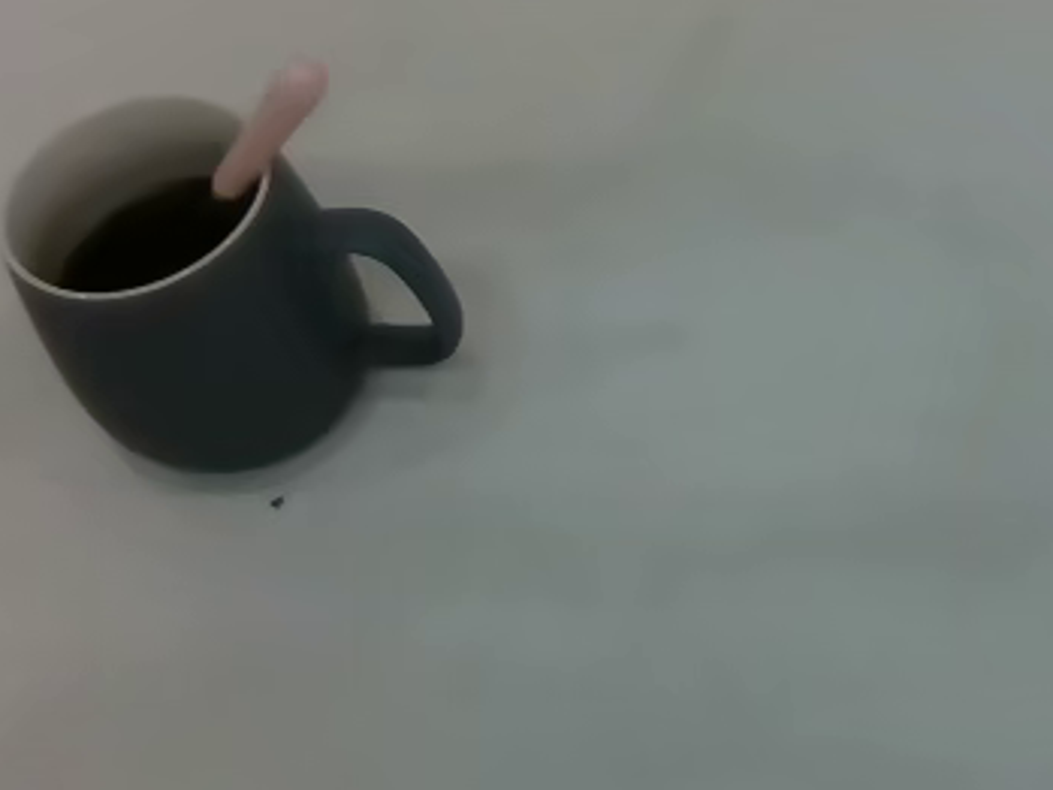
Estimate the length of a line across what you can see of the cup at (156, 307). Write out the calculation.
True size ≈ 9.2 cm
Endpoints: (58, 370), (315, 206)
Apparent size = √((315 - 58)² + (370 - 206)²) = 305 px
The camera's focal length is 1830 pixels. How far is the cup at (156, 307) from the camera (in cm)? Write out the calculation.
Distance from the camera = focal length · true size / apparent size = 1830 · 9.2 / 305 = 55.2 cm
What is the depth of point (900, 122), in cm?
65.9
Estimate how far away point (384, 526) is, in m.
0.58
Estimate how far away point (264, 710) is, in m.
0.55
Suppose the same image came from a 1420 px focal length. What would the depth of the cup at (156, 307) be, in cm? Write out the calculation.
Distance from the camera = focal length · true size / apparent size = 1420 · 9.2 / 305 = 42.8 cm
